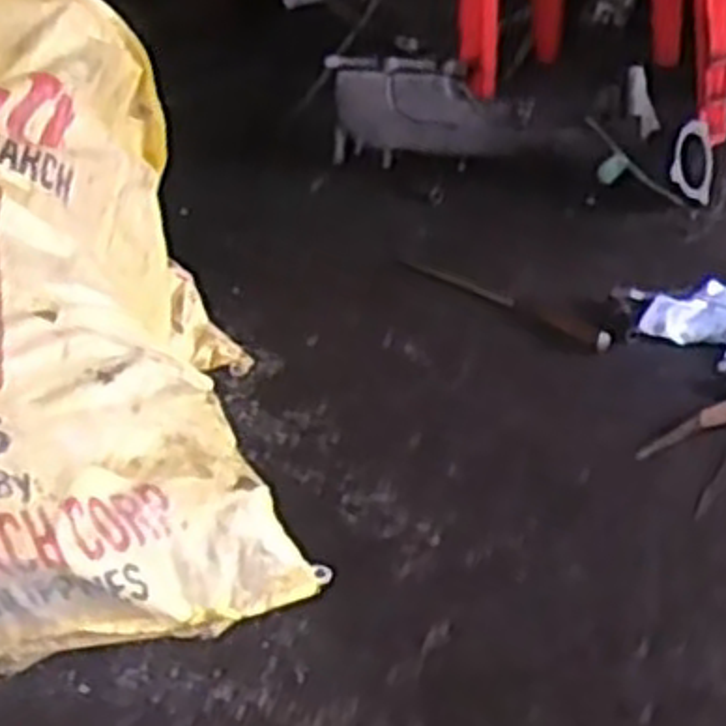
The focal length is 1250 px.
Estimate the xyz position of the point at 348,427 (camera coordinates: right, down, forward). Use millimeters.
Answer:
(-15, 74, 1447)

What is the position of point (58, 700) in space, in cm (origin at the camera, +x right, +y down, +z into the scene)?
(-26.6, 29.6, 112.5)

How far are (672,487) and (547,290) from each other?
427mm

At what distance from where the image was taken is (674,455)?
1289 millimetres

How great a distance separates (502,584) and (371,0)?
168.0cm

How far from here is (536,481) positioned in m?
1.284

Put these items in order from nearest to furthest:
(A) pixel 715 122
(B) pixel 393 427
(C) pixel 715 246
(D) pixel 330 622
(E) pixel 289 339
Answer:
(D) pixel 330 622, (B) pixel 393 427, (E) pixel 289 339, (C) pixel 715 246, (A) pixel 715 122

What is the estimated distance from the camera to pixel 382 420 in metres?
1.447

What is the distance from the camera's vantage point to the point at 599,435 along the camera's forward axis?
1336mm

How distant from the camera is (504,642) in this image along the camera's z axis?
1084 millimetres

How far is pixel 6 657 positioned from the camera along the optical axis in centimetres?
110.9

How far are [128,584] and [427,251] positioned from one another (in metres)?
0.858

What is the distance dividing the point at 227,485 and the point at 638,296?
694 millimetres

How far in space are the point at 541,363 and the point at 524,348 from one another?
35 mm

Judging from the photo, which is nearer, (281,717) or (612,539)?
(281,717)

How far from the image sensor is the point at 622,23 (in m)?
2.438

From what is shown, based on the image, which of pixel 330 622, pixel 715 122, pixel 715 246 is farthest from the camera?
pixel 715 122

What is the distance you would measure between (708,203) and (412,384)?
2.006 ft

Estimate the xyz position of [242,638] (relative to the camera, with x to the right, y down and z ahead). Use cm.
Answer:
(-10.8, 24.8, 114.6)

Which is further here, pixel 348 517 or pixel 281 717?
pixel 348 517

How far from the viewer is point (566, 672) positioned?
1.049m

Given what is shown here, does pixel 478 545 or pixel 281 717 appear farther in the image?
pixel 478 545

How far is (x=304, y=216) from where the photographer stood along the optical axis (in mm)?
1970
